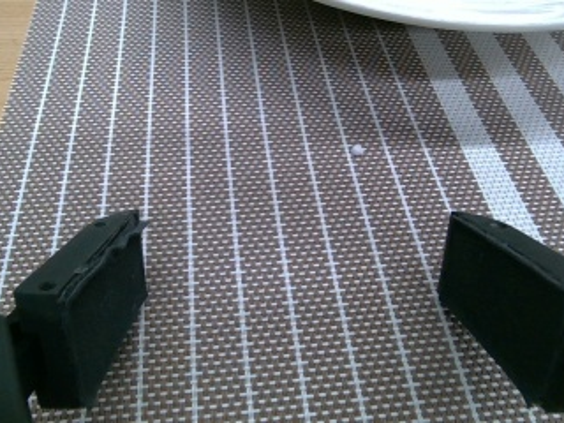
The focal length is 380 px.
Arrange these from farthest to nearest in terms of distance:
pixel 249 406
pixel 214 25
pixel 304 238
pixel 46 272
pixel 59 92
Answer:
1. pixel 214 25
2. pixel 59 92
3. pixel 304 238
4. pixel 249 406
5. pixel 46 272

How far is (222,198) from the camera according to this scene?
0.374 feet

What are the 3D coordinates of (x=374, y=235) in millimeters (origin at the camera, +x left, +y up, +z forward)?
(-26, -7, 111)

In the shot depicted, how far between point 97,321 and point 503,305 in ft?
0.246

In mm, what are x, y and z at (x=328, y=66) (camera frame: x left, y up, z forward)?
(-17, 54, 144)

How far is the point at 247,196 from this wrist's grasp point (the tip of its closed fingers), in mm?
18

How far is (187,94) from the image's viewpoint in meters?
0.134

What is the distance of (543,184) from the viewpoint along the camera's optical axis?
0.402 feet

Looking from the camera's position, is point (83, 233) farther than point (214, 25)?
No

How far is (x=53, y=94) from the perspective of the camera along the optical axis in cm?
13.1

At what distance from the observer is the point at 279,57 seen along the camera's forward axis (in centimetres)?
14.5

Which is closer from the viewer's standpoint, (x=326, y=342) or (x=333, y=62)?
(x=326, y=342)

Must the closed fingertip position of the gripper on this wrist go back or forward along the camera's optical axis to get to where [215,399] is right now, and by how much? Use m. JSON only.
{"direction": "back", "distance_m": 0.025}

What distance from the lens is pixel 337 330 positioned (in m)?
0.097

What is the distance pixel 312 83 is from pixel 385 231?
0.203 ft

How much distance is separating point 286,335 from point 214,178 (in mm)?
51

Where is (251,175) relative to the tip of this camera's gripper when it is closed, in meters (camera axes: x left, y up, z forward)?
(0.013, 0.018, 0.006)

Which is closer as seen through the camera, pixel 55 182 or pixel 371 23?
pixel 55 182

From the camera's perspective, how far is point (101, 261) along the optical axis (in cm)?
6.8

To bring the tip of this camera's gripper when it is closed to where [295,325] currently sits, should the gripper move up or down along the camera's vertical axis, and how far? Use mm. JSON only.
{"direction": "down", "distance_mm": 22}

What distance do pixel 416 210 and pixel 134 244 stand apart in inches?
3.15

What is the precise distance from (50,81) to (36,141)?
0.092 ft

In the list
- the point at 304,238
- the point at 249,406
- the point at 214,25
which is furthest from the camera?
the point at 214,25

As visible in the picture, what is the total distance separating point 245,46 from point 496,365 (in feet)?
0.432

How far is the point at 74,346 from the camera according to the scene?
0.060 meters

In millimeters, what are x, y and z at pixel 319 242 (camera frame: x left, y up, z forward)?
(-11, -9, 109)

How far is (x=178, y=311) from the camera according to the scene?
97 millimetres
